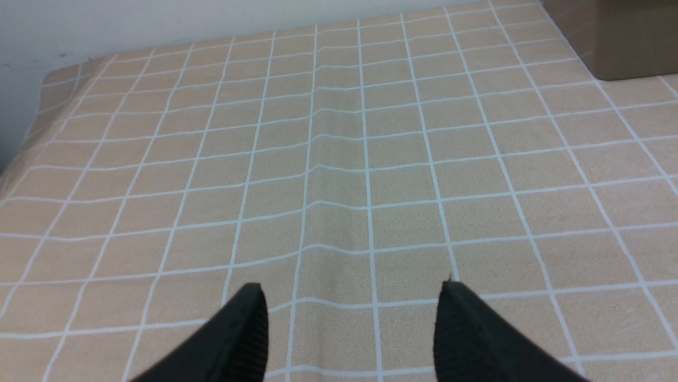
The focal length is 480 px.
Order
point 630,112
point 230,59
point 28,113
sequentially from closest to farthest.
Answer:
point 630,112
point 230,59
point 28,113

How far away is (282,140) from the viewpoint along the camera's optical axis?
0.380m

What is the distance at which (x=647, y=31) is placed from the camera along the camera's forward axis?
34.4 cm

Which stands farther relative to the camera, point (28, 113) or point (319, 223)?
point (28, 113)

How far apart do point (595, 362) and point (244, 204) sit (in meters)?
0.225

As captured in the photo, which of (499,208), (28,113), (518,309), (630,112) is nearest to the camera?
(518,309)

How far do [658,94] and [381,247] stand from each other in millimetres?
257

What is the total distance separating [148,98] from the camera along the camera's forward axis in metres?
0.449

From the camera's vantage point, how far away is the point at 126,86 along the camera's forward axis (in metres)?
0.470

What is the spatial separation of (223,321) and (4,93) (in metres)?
0.594

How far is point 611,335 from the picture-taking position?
236 mm

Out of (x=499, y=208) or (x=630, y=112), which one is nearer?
(x=499, y=208)

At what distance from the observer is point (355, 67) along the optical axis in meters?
0.451

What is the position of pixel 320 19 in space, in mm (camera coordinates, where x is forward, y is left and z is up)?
(532, 23, 196)

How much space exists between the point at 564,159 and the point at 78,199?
34.7 cm

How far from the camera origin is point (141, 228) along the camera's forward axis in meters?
0.323

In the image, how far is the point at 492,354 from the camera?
83 millimetres

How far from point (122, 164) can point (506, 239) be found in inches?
11.42

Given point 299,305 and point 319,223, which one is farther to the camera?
point 319,223

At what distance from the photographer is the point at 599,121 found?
35.4 cm

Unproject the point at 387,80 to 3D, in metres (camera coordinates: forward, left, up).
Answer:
(0.429, -0.041, 0.105)

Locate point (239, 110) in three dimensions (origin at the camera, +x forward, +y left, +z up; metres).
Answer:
(0.420, 0.090, 0.076)

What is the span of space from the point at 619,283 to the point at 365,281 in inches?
5.33
